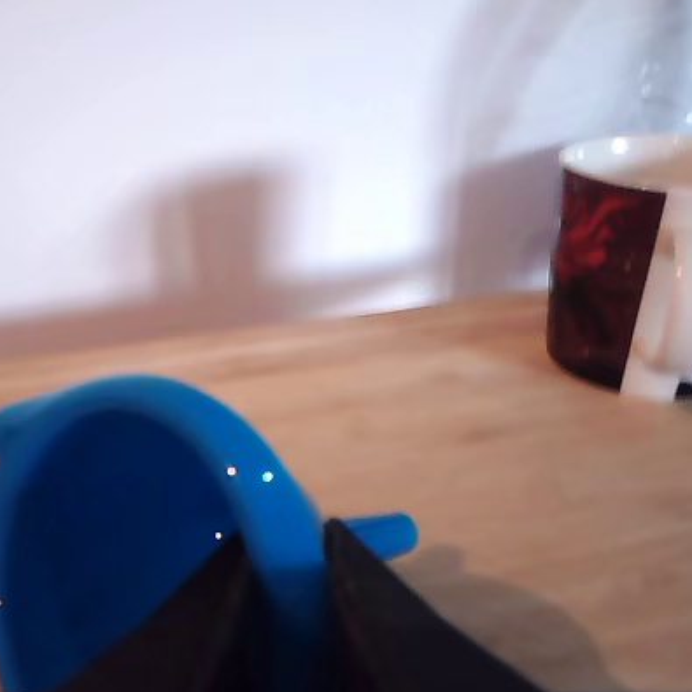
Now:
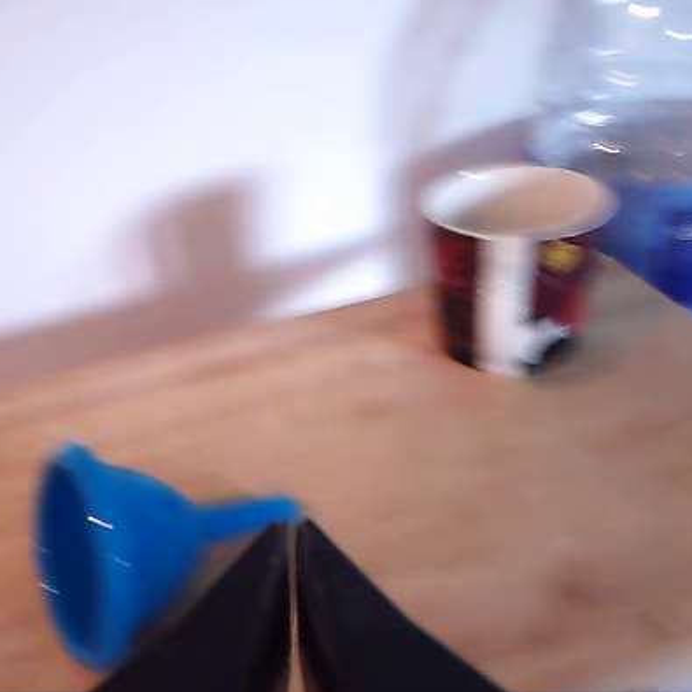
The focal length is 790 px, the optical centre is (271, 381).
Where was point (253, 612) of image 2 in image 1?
on the gripper
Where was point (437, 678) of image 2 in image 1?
on the gripper
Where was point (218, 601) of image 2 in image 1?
on the gripper
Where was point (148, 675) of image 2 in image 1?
on the gripper
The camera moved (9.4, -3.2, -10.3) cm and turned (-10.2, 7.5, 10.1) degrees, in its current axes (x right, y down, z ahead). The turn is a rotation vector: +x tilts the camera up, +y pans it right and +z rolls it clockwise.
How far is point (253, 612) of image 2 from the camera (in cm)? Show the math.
In image 1: it moves with the camera, so can't triangulate
Depth by eye: about 9.8 cm
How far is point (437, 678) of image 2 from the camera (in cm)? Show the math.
In image 1: it moves with the camera, so can't triangulate
Depth by eye: about 8.2 cm
